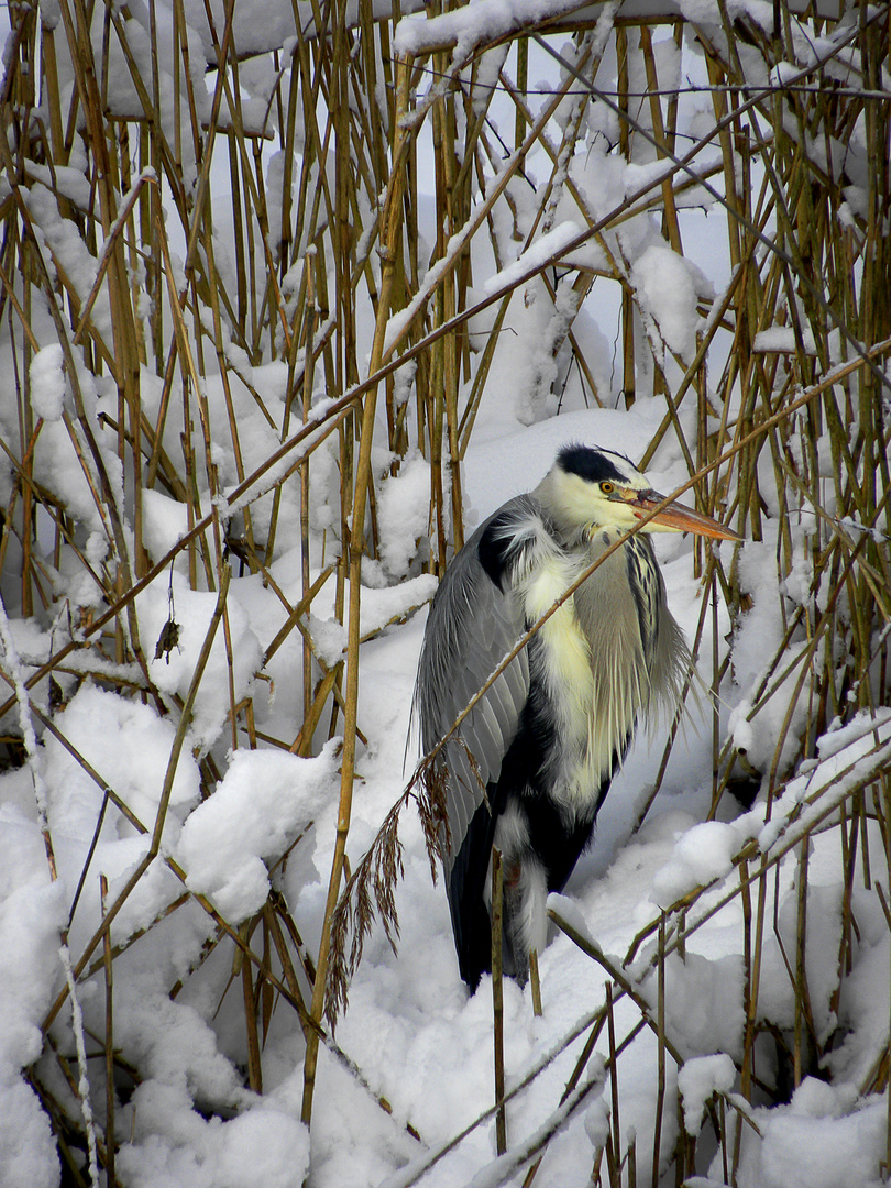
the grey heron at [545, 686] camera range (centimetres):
114.0
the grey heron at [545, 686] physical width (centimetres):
27.7
